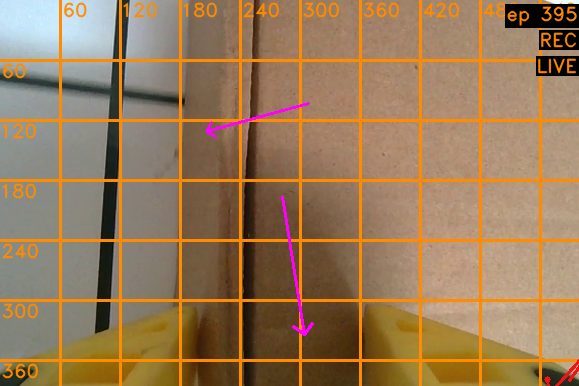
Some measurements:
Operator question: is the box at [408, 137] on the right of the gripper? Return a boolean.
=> true
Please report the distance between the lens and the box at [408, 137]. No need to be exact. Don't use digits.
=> four inches
